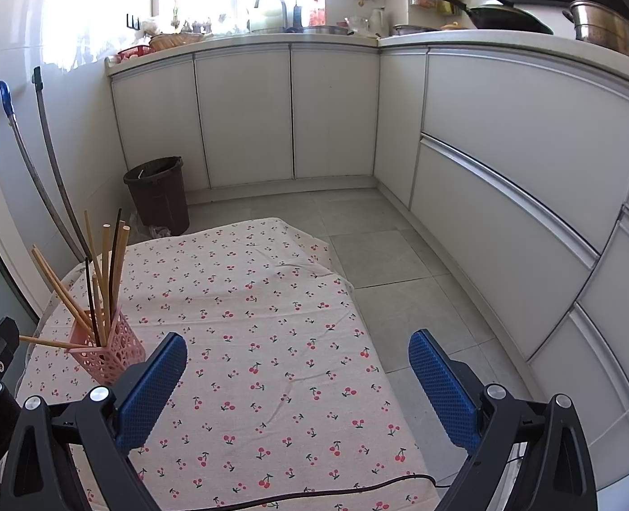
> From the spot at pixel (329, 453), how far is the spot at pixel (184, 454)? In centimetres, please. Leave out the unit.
16.7
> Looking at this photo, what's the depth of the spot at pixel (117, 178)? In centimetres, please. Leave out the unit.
94.6
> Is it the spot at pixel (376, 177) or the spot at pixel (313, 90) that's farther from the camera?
spot at pixel (376, 177)
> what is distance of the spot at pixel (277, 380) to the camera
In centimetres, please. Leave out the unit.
32.5
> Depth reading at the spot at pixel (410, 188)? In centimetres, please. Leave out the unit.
101.6
